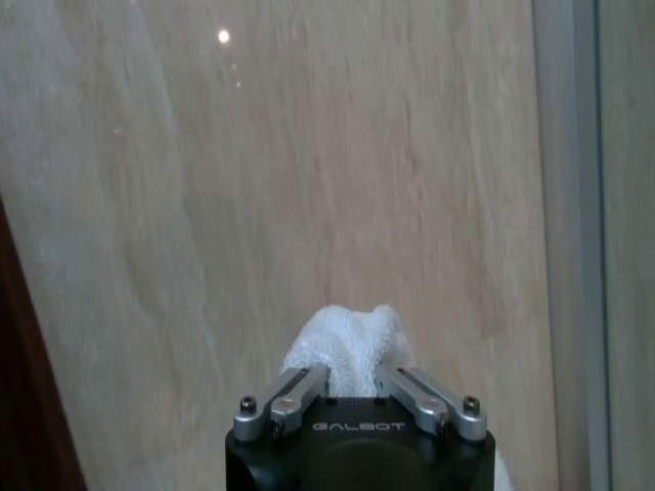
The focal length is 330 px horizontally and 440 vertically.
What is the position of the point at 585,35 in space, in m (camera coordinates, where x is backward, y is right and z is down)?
(-0.310, 0.234, -0.150)

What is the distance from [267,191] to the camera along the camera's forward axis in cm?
31.3

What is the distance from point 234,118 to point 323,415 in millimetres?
230

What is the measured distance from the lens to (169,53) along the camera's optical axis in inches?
11.20

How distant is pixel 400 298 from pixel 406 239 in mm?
46

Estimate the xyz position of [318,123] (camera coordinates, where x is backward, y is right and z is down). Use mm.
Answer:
(-313, -14, -90)

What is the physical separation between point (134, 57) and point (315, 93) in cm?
15.5

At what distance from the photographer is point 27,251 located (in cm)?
28.2

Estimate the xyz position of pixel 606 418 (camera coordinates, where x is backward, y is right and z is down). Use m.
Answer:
(-0.359, 0.292, 0.135)

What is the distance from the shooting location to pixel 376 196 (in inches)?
13.04

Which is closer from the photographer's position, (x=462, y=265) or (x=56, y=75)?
(x=56, y=75)

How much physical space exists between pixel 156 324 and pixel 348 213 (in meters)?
0.198

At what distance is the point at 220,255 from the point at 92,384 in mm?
147

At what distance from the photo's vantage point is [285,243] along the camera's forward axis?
321mm

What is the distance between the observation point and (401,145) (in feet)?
1.082

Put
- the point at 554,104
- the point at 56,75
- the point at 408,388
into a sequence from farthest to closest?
the point at 554,104 → the point at 56,75 → the point at 408,388

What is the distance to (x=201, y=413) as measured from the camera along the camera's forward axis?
327 millimetres

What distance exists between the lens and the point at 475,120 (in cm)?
34.0

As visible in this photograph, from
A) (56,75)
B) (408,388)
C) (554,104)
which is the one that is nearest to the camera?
(408,388)

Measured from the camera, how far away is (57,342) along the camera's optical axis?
0.971 ft

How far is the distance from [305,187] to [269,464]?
22.7 centimetres

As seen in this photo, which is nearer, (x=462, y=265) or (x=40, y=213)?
(x=40, y=213)

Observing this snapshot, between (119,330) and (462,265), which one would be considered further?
(462,265)
